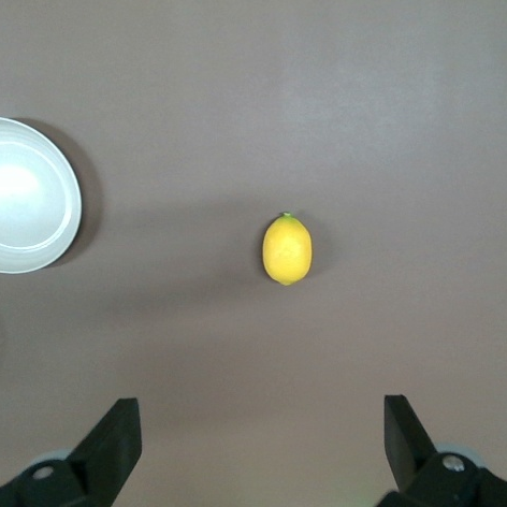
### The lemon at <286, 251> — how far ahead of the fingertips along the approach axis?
0.345 m

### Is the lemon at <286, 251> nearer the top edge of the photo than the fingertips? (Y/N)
Y

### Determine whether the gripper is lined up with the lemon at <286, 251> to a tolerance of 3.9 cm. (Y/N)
Y

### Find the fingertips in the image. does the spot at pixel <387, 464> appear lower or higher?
lower

